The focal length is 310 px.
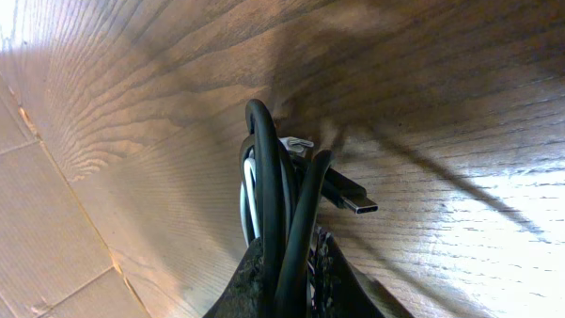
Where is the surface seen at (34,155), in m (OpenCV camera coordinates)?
(-0.603, -0.008, 0.741)

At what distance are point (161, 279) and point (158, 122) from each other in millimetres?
374

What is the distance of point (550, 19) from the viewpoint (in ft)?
0.21

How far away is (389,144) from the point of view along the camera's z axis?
0.347ft

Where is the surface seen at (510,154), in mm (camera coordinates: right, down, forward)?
(62, -1, 82)

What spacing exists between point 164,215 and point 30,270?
63.0cm

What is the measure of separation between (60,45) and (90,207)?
1.630 ft

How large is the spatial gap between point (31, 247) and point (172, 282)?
0.50m

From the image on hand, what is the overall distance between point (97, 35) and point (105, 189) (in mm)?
317

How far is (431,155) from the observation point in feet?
0.32

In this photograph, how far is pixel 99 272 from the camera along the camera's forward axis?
2.621 ft

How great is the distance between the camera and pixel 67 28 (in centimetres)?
27.5

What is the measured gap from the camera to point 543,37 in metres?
0.07

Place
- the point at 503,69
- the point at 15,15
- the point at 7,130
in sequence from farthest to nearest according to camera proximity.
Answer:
the point at 7,130 > the point at 15,15 > the point at 503,69

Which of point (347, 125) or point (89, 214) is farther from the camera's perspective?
point (89, 214)

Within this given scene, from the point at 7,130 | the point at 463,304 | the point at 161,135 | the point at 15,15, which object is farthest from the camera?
the point at 7,130

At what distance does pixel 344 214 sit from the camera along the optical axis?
13.8cm

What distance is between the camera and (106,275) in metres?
0.81

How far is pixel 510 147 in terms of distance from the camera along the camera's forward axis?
81mm

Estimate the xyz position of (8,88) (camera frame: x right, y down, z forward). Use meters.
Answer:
(-0.647, -0.166, 0.719)

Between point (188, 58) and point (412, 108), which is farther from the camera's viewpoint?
point (188, 58)

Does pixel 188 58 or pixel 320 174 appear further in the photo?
pixel 188 58

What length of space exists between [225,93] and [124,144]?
20.5 centimetres
